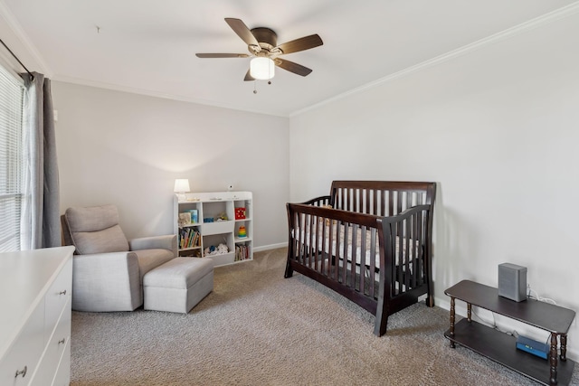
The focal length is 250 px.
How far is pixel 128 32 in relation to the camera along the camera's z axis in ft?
6.57

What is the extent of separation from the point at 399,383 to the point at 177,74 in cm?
337

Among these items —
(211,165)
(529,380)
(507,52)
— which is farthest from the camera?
(211,165)

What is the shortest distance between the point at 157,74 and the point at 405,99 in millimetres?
2731

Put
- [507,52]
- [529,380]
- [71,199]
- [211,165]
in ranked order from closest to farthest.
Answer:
[529,380] → [507,52] → [71,199] → [211,165]

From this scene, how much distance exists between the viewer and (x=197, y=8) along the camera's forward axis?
1.73 meters

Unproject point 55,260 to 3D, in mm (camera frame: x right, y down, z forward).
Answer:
(-1089, 316, 1186)

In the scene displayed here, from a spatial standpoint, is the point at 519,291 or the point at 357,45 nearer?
the point at 519,291

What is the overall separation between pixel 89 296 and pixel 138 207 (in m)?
1.31

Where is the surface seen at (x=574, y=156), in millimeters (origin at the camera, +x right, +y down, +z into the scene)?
(1954, -248, 1742)

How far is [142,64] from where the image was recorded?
8.46ft

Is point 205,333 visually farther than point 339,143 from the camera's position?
No

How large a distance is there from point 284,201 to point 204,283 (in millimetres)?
2305

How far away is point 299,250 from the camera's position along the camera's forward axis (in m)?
2.99

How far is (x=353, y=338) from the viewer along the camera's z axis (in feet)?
6.53

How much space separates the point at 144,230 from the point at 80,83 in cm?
191

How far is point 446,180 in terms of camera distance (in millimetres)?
2424

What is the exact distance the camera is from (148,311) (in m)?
2.39

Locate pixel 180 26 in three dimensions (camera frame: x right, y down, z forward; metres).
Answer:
(-0.83, -1.26, 1.93)

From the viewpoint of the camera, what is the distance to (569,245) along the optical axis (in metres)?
1.78

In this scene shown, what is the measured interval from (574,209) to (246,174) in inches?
145

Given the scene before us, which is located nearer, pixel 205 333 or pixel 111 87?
pixel 205 333

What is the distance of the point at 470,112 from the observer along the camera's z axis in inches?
88.4
